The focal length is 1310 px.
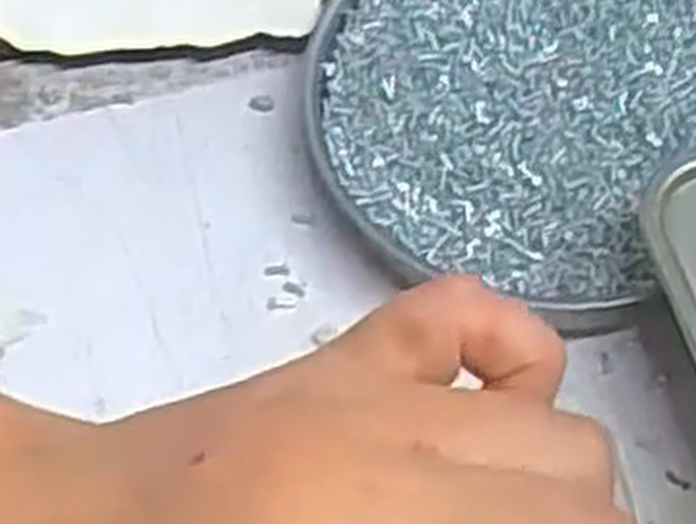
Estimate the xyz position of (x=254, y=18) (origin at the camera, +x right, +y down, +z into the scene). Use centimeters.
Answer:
(-2.8, -7.2, 39.0)

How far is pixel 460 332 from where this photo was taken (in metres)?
0.230

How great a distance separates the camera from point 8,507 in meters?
0.223

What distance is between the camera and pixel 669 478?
329 millimetres

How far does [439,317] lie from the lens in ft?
0.757

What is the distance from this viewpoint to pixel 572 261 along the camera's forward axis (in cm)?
35.3

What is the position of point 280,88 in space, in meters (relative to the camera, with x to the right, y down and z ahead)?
(-0.020, -0.052, 0.393)

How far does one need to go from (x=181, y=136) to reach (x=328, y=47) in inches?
2.00

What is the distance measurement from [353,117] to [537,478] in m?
0.187

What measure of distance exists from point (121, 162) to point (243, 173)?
0.117 feet

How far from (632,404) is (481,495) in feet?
0.501

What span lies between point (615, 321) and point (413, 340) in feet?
0.427

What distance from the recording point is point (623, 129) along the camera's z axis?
0.368 metres

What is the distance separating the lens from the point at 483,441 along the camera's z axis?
0.210 m

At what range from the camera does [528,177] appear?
366mm

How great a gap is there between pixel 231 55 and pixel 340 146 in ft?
0.166

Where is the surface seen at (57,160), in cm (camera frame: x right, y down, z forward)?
(-8.4, -3.0, 38.6)

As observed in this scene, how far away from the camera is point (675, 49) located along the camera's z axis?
377 mm
